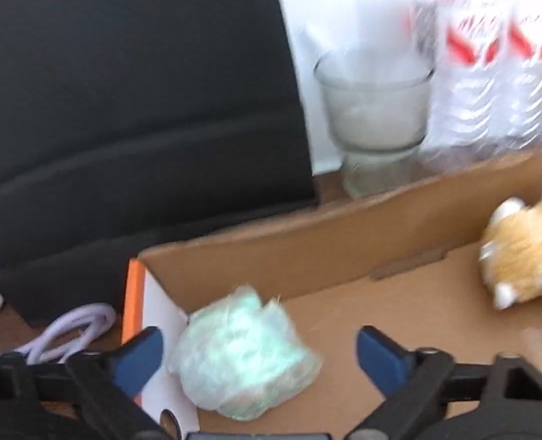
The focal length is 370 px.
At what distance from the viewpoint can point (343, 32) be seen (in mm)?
264

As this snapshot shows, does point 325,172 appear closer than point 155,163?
No

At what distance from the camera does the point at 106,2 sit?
13.2cm

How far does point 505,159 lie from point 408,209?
7.6 centimetres

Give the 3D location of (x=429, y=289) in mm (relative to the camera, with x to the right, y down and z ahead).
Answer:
(104, 44, 226)

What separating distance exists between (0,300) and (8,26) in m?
0.27

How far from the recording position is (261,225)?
204mm

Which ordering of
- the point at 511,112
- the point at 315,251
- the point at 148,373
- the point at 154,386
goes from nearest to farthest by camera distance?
the point at 148,373 → the point at 154,386 → the point at 315,251 → the point at 511,112

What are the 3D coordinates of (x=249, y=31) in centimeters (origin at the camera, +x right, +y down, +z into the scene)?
(-0.9, -8.2, 14.8)

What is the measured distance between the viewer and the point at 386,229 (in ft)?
0.71

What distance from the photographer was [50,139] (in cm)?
17.3

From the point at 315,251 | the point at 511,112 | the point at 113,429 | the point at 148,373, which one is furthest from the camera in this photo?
the point at 511,112

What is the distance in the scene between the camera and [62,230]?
214 millimetres

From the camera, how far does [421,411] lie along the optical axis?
66 millimetres

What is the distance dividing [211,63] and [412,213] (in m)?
0.14

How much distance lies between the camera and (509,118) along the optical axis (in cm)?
26.4

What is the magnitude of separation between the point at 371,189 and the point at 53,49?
0.24 meters

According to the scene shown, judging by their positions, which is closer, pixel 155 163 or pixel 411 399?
pixel 411 399

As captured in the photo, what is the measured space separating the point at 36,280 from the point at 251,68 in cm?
21.5

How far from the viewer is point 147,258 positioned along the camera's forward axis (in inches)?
7.85

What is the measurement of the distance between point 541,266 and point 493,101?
0.15m

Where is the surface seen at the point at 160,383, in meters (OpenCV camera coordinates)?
(-0.054, 0.080, 0.165)

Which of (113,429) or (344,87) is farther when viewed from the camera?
(344,87)
